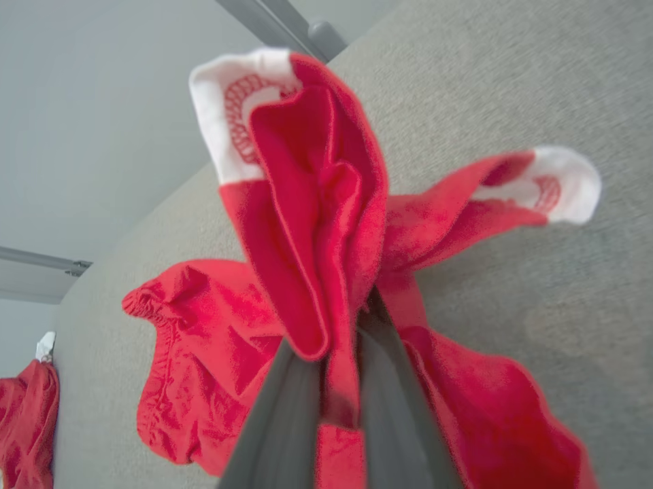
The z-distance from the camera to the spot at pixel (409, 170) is 19.8 cm.
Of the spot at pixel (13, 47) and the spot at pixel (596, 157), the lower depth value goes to the spot at pixel (596, 157).
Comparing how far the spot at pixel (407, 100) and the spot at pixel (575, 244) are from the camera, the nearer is the spot at pixel (575, 244).
